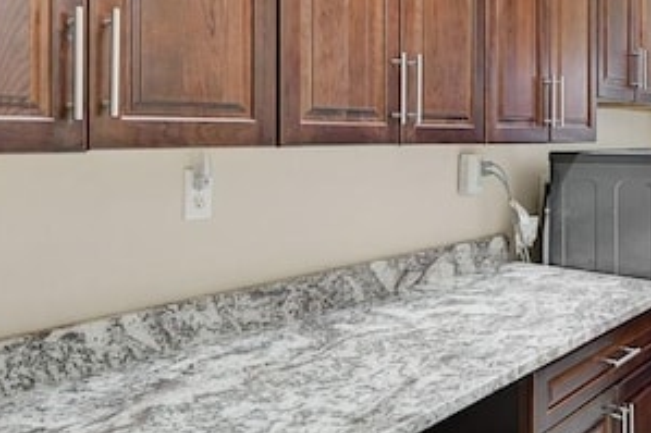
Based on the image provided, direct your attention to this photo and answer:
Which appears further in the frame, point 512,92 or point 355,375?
point 512,92

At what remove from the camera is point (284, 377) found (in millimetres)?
1473

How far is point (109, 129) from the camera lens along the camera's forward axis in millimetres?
1138

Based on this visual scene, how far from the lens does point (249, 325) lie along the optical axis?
1.77 meters

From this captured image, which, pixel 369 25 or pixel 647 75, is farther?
pixel 647 75

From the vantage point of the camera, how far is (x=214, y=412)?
1306 millimetres

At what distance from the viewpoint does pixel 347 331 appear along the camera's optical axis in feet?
5.86

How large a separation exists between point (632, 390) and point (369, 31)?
52.6 inches

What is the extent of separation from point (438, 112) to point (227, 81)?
68 centimetres

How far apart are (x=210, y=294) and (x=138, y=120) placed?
2.12ft

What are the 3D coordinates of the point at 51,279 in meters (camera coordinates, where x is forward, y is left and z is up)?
(1.45, 0.54, -0.12)

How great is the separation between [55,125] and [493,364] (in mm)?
1018

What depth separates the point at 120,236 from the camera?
156cm

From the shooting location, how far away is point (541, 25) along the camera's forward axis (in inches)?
83.6

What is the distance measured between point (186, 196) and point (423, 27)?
2.38ft

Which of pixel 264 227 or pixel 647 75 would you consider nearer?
pixel 264 227

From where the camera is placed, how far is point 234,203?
1766 millimetres

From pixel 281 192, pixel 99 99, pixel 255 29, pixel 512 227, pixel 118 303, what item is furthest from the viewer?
pixel 512 227

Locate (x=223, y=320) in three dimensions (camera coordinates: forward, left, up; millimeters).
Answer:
(1722, 240, -246)

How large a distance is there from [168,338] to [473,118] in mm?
985

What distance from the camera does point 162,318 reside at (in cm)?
161

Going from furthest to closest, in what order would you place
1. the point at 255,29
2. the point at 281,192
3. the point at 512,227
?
the point at 512,227, the point at 281,192, the point at 255,29

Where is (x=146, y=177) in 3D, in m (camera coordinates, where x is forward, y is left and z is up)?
(1.60, 0.40, 0.09)
